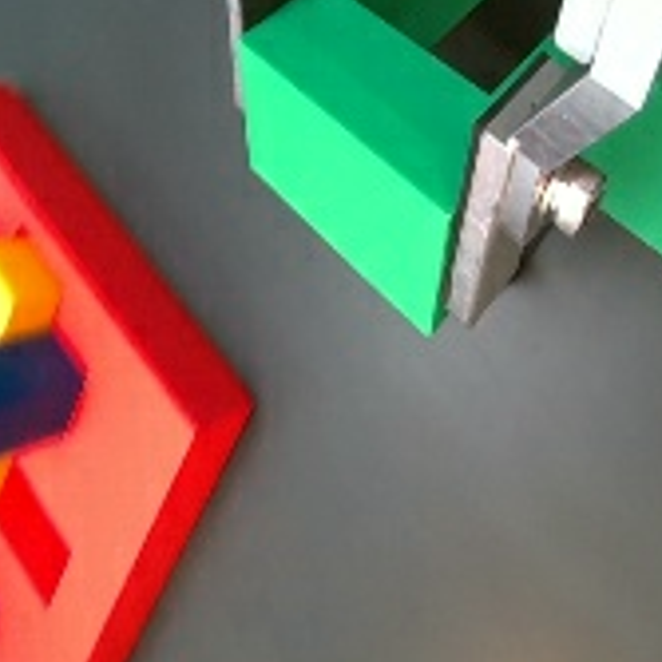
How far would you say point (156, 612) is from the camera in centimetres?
37.7

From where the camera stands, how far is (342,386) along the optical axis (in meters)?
0.309

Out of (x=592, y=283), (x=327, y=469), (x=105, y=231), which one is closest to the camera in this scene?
(x=592, y=283)

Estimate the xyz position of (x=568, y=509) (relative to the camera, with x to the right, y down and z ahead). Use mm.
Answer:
(101, 57, 267)

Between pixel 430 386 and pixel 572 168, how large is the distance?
0.182 metres

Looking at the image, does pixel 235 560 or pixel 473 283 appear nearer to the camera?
pixel 473 283

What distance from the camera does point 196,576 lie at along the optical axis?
361mm

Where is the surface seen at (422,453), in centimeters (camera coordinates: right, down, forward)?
(4.3, 4.3, 29.4)

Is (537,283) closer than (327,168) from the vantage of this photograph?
No

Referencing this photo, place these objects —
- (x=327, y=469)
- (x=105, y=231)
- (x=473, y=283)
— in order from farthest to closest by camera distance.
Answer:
(x=105, y=231), (x=327, y=469), (x=473, y=283)

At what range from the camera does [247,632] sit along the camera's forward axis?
1.142ft

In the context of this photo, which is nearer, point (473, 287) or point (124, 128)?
point (473, 287)

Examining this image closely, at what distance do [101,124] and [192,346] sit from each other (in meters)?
0.124

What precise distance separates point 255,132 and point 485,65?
5.37 inches

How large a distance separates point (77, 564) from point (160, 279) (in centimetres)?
12.2

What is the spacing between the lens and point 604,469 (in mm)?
259

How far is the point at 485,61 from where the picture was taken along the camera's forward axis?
10.19 inches

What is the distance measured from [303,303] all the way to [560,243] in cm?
12.5

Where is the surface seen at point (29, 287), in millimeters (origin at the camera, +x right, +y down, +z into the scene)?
(-149, -16, 304)

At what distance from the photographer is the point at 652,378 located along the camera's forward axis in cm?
24.8

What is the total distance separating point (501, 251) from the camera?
0.416 feet

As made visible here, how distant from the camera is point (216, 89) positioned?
1.073 ft

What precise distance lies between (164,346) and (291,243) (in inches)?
2.94
